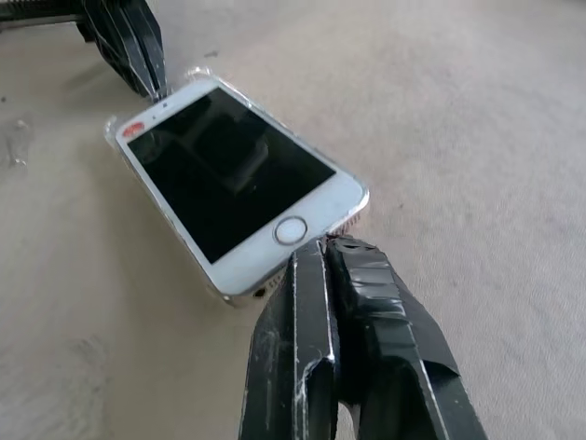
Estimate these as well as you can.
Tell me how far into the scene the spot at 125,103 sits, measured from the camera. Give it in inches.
~8.1 in
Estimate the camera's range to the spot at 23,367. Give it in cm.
~13.0 cm
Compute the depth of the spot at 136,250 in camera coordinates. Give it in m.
~0.147 m
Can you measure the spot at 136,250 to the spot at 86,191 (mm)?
~51 mm
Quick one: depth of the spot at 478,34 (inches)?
~7.3 in
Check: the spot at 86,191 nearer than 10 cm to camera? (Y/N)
N
